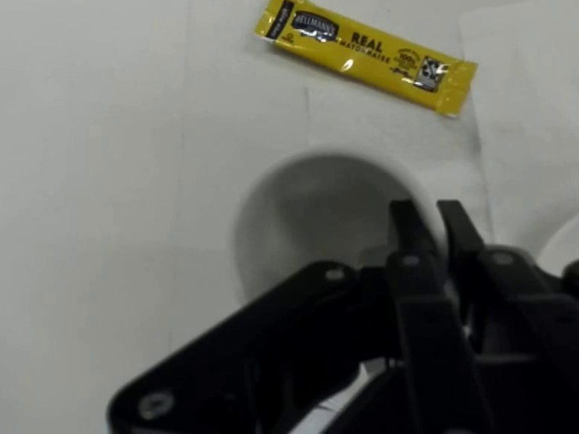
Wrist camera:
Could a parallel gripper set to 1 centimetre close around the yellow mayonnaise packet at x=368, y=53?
nope
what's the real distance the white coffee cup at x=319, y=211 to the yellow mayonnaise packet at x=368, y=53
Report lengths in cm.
9.7 centimetres
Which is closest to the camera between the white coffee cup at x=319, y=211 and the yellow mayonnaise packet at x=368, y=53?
the white coffee cup
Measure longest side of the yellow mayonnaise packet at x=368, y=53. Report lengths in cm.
11.1 centimetres
